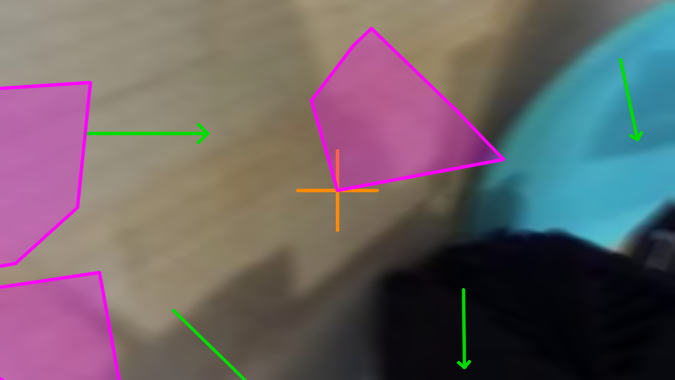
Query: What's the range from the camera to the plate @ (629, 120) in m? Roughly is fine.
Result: 0.20 m
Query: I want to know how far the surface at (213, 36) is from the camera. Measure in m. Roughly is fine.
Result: 0.09 m
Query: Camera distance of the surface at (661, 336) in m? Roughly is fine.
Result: 0.14 m
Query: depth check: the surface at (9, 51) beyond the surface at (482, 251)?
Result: no
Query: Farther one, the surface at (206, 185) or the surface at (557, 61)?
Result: the surface at (557, 61)
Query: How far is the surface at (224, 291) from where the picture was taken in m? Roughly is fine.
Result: 0.11 m
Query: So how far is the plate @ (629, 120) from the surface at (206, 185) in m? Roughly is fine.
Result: 0.15 m
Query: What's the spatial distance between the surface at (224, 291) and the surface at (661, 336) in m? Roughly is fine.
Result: 0.10 m
